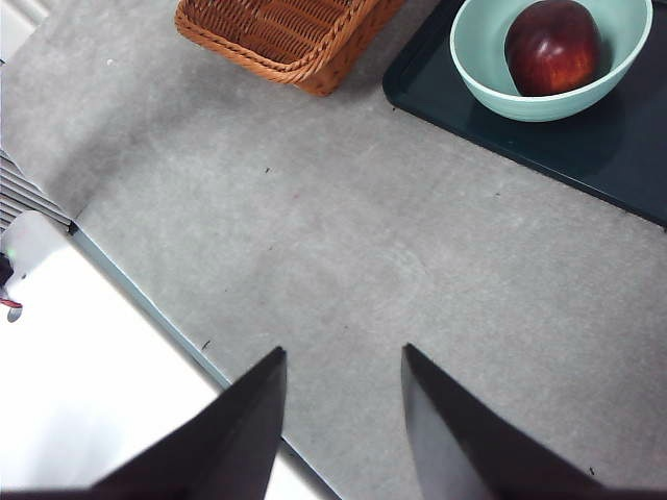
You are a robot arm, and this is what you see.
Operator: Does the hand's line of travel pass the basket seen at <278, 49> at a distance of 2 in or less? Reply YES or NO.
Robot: NO.
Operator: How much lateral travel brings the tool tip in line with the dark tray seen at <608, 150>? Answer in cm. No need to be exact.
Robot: Right by 18 cm.
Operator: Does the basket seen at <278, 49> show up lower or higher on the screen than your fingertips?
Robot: Higher.
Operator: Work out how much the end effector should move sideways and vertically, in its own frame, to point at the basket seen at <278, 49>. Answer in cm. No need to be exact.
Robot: Left by 6 cm, then up by 9 cm.
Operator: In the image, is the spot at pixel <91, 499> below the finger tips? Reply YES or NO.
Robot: YES.
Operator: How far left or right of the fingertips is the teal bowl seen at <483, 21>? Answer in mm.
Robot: Right by 103 mm.
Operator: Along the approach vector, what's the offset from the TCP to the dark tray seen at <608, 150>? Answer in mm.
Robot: Approx. 215 mm.
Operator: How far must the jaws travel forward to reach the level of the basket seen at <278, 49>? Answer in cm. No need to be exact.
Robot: Approx. 39 cm.
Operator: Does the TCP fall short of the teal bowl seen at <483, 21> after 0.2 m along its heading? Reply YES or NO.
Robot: YES.
